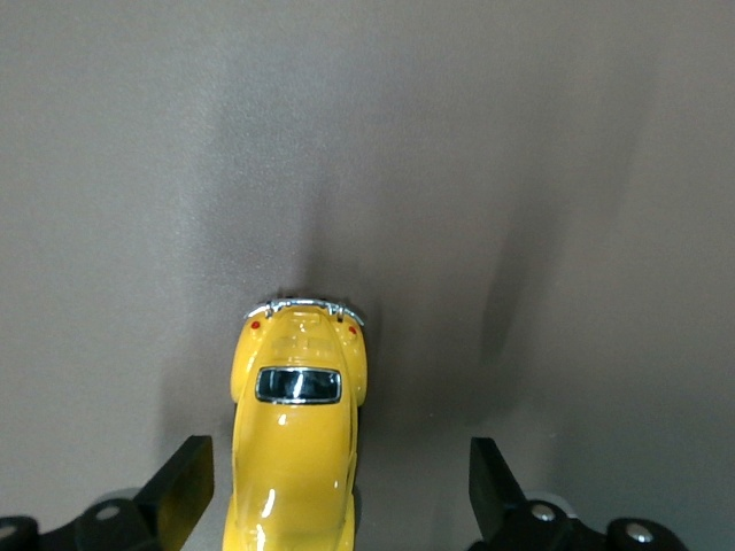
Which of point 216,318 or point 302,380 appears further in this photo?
point 216,318

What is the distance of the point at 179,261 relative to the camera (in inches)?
6.05

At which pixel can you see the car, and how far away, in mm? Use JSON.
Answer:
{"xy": [296, 442], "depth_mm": 129}

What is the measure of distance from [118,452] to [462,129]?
0.171 metres

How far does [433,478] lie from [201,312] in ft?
0.361

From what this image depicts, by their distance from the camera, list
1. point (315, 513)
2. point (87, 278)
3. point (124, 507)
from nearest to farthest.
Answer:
1. point (124, 507)
2. point (315, 513)
3. point (87, 278)

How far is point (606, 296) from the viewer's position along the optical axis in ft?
0.566

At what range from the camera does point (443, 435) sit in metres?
0.174

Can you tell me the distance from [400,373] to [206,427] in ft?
0.245

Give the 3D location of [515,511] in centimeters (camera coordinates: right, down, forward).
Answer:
(3.6, 5.7, 10.9)

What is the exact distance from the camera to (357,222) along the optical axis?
15.8cm

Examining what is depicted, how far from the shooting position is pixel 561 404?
0.178 metres

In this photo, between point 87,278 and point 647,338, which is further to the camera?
point 647,338

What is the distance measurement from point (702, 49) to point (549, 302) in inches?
4.21

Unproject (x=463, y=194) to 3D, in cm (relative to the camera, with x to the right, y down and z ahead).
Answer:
(3.3, -3.1, 16.1)

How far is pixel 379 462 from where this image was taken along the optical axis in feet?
0.567

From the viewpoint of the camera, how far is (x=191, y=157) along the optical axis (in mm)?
149

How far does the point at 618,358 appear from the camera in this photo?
6.98 inches
